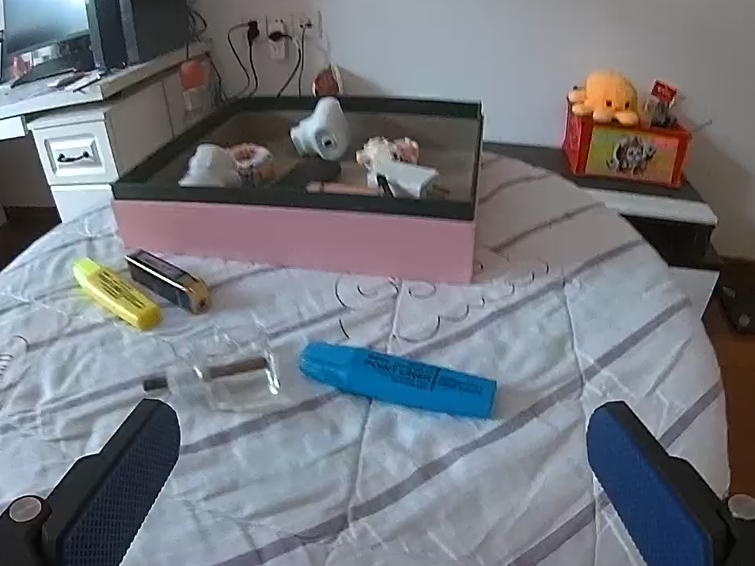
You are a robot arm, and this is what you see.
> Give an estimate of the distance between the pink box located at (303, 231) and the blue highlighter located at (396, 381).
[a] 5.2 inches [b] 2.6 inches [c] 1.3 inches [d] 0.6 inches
[a]
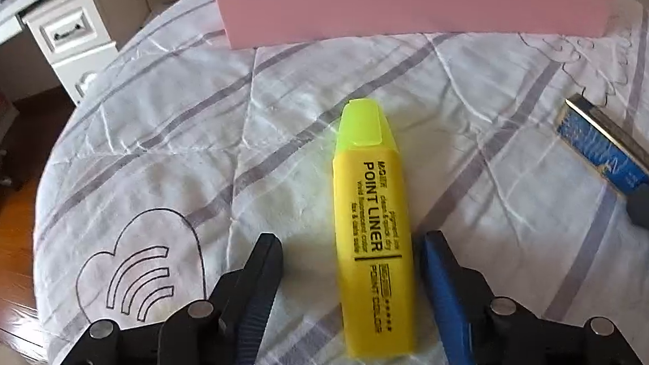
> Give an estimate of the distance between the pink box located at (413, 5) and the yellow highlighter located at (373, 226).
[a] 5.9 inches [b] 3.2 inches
[a]
